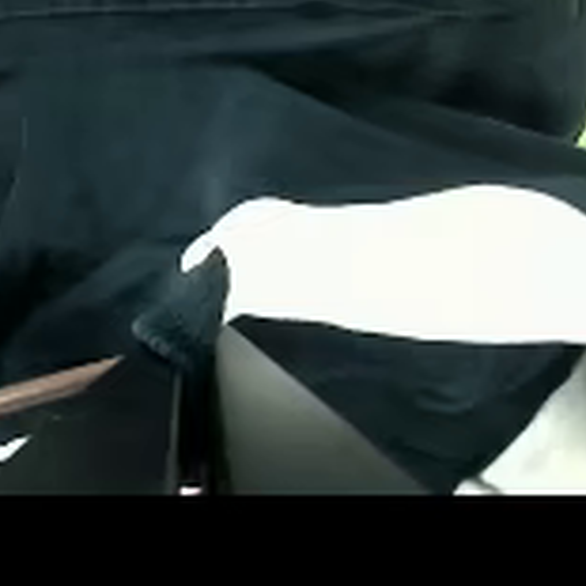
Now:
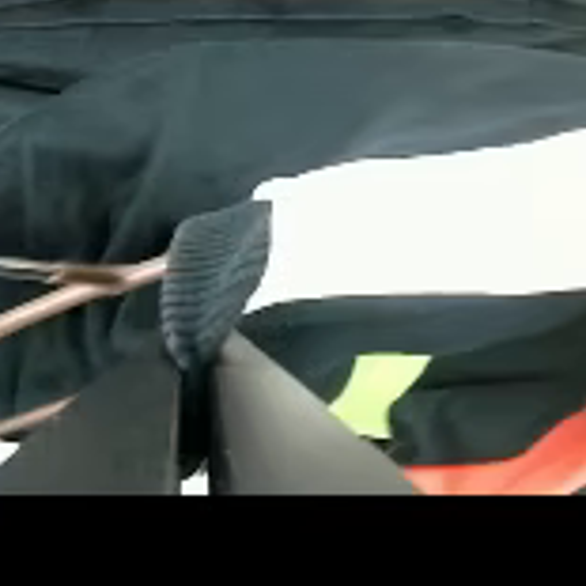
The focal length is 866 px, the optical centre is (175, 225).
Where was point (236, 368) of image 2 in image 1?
on the gripper
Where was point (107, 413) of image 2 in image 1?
on the gripper
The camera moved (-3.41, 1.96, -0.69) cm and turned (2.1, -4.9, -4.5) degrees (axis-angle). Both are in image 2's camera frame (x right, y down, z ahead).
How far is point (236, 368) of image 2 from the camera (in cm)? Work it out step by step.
Match in image 1: it moves with the camera, so can't triangulate
Depth by eye ≈ 14.0 cm
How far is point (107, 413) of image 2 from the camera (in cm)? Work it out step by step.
Match in image 1: it moves with the camera, so can't triangulate
Depth by eye ≈ 12.0 cm
